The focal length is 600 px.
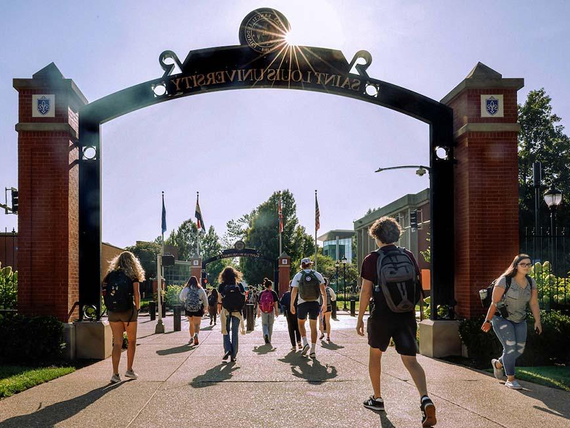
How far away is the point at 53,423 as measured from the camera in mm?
5547

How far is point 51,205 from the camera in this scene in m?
10.7

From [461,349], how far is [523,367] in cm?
129

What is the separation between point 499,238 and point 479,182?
3.37 ft

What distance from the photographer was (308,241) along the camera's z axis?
68968 millimetres

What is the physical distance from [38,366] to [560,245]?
28.7 m

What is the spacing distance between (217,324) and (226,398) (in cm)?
1688

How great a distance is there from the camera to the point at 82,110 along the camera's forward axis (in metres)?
11.3

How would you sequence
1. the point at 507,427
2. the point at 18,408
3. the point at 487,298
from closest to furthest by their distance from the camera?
the point at 507,427, the point at 18,408, the point at 487,298

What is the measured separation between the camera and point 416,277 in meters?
5.59

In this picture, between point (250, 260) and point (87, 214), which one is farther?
point (250, 260)

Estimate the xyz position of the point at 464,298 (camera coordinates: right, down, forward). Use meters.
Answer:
(3.14, 1.48, 10.42)

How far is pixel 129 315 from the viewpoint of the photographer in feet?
26.4

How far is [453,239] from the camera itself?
10957mm

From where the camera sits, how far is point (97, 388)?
7413mm

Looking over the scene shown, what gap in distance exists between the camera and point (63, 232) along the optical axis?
34.8 feet

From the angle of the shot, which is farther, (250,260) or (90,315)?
(250,260)

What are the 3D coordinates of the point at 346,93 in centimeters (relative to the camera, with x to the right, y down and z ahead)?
(118, -232, 1148)

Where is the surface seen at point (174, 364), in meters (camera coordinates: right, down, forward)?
(-1.79, 2.45, 9.76)

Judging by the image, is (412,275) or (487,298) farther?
(487,298)

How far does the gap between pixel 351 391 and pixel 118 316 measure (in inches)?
127

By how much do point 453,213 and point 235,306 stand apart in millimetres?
4316

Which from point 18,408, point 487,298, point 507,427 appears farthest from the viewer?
point 487,298
